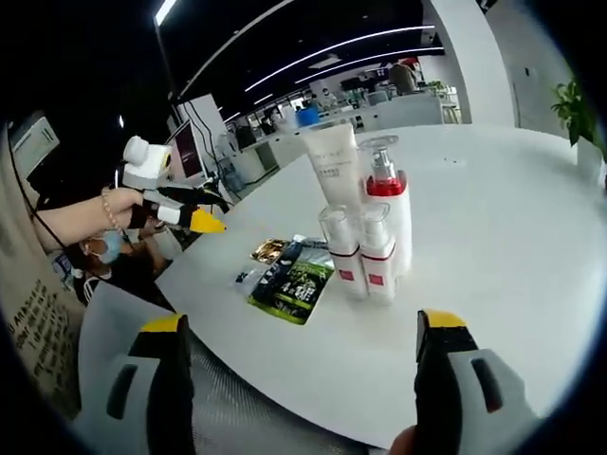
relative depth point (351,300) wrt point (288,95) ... -415.8 centimeters
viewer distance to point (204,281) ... 37.8 centimeters
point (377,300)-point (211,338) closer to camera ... point (377,300)
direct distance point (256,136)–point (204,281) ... 381.3 centimeters
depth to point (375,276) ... 17.8 centimeters
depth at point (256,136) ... 360.3 centimeters
